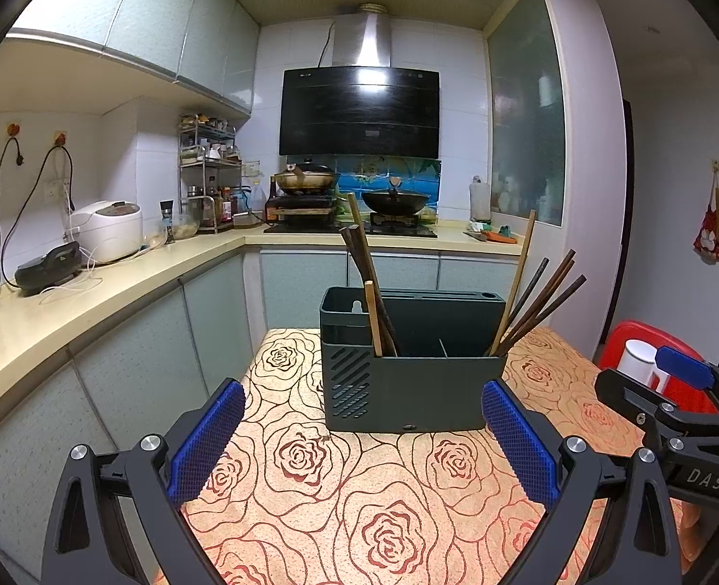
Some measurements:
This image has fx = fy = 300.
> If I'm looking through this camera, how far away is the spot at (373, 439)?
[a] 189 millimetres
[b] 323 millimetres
b
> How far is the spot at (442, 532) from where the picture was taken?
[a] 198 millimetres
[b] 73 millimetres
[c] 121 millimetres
a
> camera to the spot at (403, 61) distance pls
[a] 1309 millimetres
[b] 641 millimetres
a
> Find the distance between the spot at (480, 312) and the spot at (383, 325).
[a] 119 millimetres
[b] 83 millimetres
a
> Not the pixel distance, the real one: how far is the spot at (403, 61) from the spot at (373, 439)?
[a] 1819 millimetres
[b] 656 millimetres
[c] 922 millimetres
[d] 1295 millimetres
a
